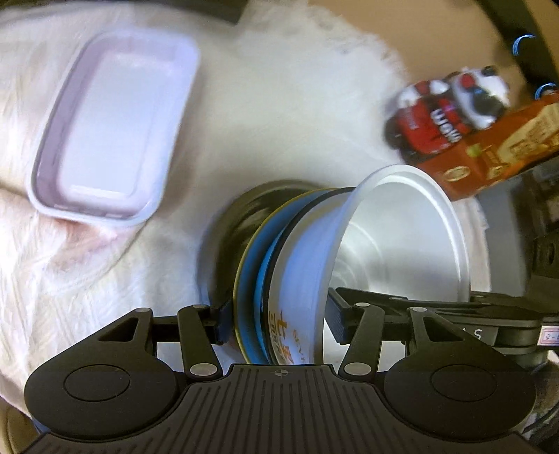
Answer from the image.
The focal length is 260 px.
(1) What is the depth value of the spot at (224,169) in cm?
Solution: 26.5 cm
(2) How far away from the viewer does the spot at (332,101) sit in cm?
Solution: 34.8 cm
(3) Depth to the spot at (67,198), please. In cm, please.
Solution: 16.5 cm
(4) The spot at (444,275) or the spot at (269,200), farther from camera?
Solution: the spot at (269,200)
